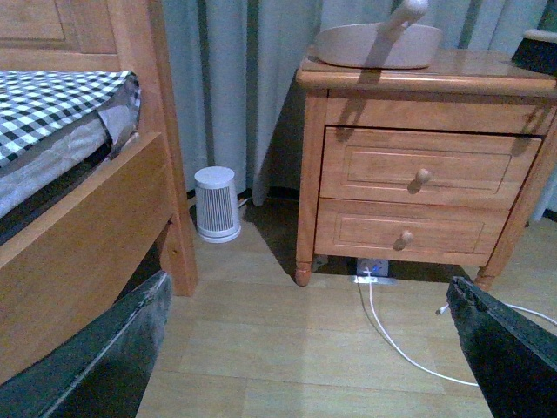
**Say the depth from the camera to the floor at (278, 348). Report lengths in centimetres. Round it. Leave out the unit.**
71

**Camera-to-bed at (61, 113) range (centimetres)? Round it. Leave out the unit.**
37

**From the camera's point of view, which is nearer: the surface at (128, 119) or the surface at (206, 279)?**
surface at (128, 119)

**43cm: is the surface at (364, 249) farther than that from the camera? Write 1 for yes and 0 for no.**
1

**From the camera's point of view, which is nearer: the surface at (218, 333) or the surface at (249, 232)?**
surface at (218, 333)

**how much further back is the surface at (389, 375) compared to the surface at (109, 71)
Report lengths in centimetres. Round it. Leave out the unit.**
12

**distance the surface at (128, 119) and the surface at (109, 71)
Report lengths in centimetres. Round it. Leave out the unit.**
9

